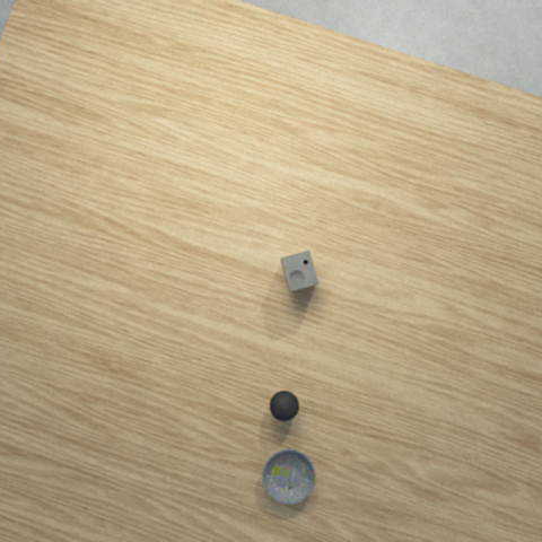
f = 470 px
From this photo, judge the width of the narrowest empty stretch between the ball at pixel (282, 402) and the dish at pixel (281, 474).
2 inches
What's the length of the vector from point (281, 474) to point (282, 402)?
6 inches
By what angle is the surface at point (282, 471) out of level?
0°
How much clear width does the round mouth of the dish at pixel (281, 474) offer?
4 inches
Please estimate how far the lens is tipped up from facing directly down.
4°
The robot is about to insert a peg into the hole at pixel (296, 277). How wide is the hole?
1 inch
